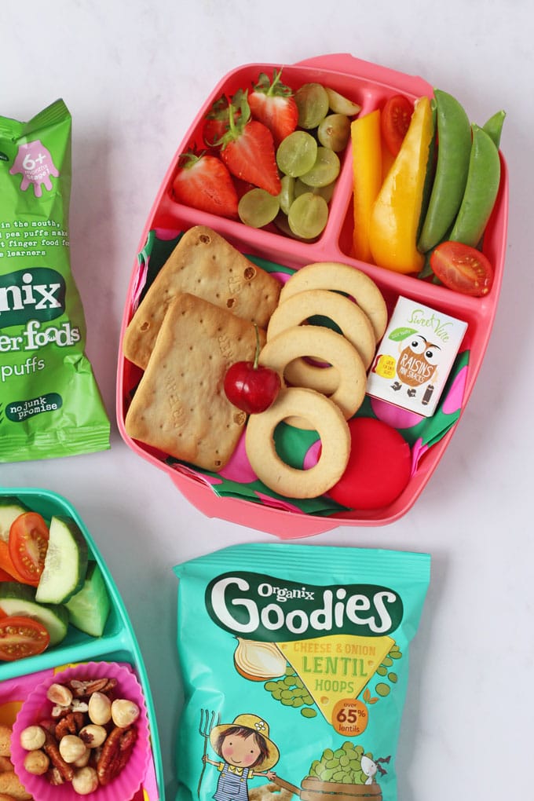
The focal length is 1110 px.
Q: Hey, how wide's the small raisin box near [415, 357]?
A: 3.5 cm.
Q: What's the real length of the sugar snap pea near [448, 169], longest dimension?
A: 6.7 cm.
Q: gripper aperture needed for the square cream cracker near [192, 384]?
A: 5.0 cm.
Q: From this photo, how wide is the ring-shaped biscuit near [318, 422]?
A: 5.0 cm.
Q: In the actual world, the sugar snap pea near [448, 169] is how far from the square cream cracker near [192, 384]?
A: 14.9 cm.
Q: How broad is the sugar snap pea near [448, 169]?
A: 1.4 cm.
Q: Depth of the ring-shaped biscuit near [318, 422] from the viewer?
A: 50.9 cm.
